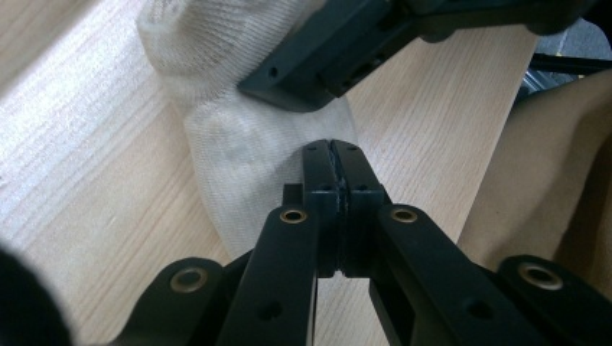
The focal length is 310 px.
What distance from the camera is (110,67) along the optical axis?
0.342 feet

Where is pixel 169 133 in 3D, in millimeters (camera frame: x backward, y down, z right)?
(-108, -14, -47)

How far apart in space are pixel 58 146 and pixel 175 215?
0.135ft

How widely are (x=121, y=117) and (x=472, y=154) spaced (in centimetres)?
14.8

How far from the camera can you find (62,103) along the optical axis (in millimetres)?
99

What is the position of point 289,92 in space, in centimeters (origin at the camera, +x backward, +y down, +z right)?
(-9.5, -2.4, -0.5)

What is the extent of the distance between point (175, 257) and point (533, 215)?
17.6 centimetres

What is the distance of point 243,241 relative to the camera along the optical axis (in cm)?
9.0

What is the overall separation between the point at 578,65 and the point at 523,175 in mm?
1065

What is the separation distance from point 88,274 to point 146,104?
0.057 metres

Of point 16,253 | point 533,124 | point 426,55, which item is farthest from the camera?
point 533,124

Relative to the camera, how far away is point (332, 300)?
119mm

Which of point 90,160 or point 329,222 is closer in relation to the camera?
point 329,222

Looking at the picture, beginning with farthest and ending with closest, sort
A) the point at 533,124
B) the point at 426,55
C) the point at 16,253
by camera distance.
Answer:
the point at 533,124
the point at 426,55
the point at 16,253

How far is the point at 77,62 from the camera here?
10.1 cm

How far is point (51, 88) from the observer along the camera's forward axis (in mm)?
98

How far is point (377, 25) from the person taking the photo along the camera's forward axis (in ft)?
0.269

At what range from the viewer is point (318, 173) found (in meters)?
0.077

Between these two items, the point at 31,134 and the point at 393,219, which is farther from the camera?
the point at 31,134

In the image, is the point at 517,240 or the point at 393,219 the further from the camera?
the point at 517,240

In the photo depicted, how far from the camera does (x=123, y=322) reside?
97 mm

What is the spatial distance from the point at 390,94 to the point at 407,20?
61mm

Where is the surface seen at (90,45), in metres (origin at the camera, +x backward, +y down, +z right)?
(-0.103, -0.043, -0.072)
